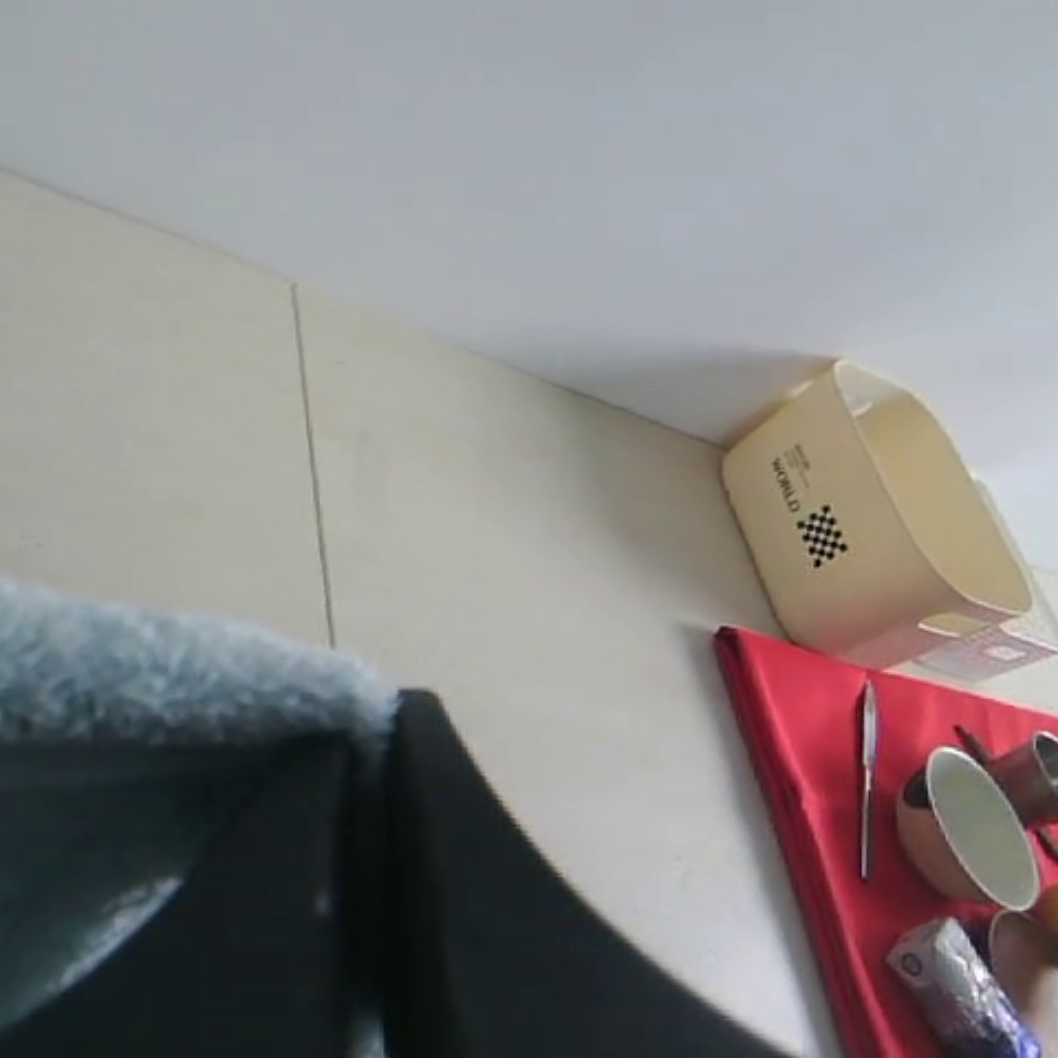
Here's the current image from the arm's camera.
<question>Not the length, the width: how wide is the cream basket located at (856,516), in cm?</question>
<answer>22.5 centimetres</answer>
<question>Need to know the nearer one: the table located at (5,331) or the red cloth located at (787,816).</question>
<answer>The table</answer>
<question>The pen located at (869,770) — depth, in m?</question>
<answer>0.906 metres</answer>
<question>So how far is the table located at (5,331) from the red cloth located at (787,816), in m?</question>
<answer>0.645 metres</answer>
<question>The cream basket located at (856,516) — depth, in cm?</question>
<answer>91.1 centimetres</answer>
